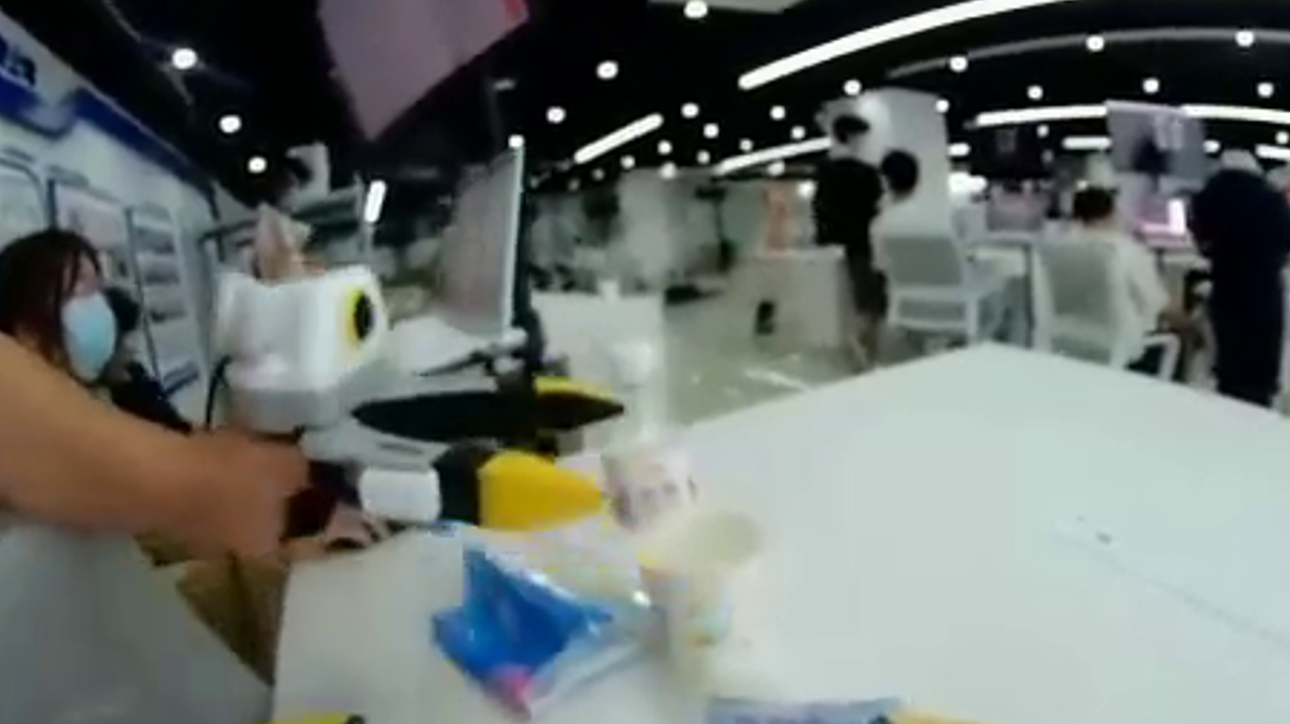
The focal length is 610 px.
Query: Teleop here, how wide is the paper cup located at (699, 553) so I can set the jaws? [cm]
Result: My estimate is 5.2 centimetres.
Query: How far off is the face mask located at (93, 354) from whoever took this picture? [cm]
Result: 58.7 centimetres or so.
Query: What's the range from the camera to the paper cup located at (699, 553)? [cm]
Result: 32.2 centimetres, roughly.
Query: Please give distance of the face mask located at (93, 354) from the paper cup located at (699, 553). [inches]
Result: Best guess: 31.8 inches.
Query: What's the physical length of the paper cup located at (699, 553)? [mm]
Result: close to 85 millimetres
